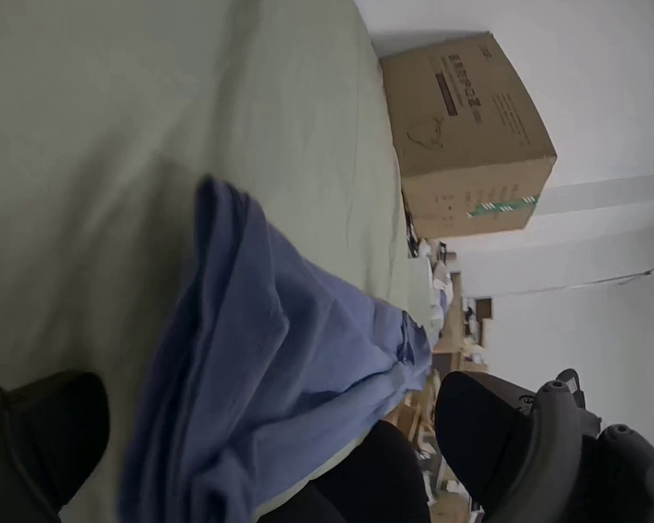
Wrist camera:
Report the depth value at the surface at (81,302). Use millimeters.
68 millimeters.
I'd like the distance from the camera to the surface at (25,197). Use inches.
2.0 inches.
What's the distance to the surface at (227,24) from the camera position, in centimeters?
13.9 centimeters.
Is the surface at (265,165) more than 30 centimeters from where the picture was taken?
No.
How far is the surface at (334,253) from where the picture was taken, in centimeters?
27.0 centimeters.
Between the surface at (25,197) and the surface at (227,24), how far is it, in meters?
0.164 meters.
